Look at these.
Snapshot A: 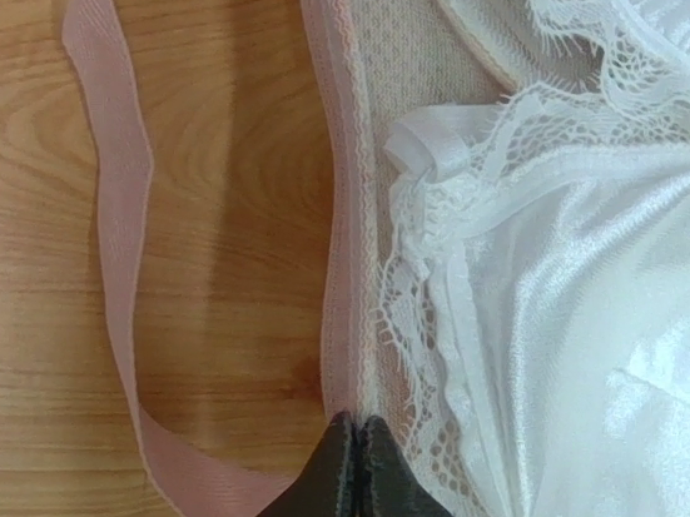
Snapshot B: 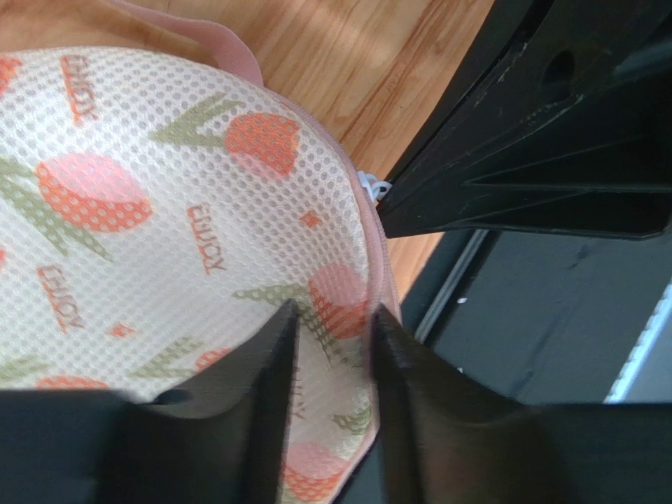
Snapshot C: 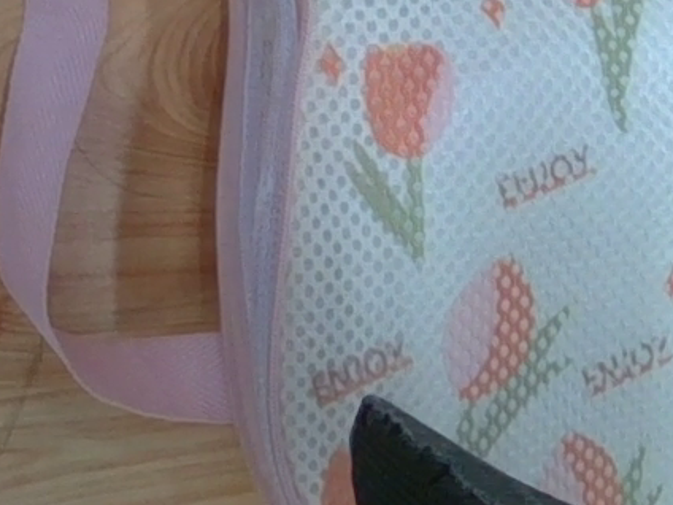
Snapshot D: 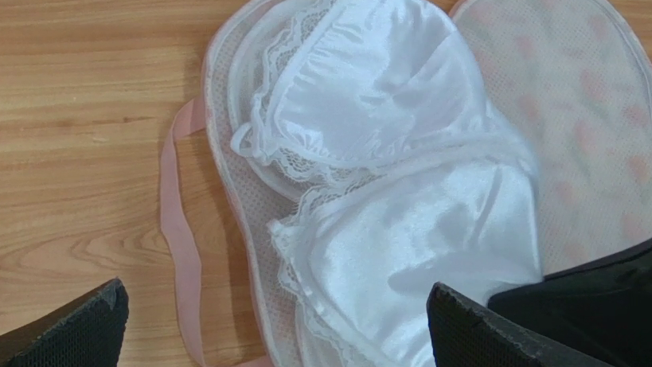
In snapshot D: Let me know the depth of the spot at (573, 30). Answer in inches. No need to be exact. 18 inches
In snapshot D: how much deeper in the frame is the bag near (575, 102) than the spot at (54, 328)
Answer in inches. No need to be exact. 14 inches
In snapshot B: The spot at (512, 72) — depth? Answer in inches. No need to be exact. 4 inches
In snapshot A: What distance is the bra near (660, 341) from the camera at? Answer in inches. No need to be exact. 7 inches
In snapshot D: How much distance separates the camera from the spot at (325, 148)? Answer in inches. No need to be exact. 13 inches
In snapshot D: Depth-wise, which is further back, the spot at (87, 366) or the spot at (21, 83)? the spot at (21, 83)
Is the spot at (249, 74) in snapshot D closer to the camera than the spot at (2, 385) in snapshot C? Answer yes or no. no
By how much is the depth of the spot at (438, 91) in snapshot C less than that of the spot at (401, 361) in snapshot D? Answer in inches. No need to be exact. 3 inches
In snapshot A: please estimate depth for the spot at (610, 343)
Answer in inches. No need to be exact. 7 inches
